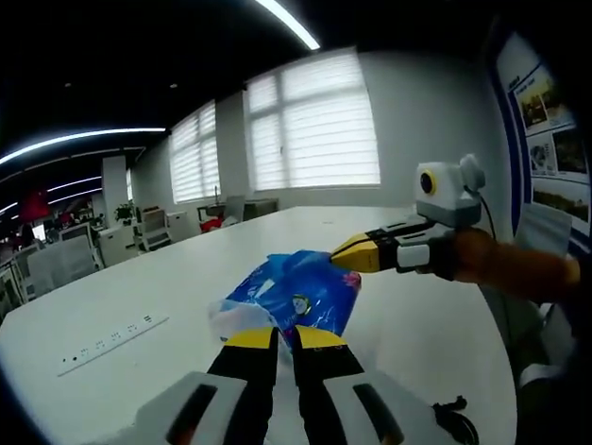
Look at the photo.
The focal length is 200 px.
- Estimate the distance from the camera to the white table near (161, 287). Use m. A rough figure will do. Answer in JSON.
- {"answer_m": 0.4}
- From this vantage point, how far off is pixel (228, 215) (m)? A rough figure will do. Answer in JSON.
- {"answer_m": 2.3}
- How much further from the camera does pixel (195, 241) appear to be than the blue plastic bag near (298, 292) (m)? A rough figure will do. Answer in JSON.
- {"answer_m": 0.7}
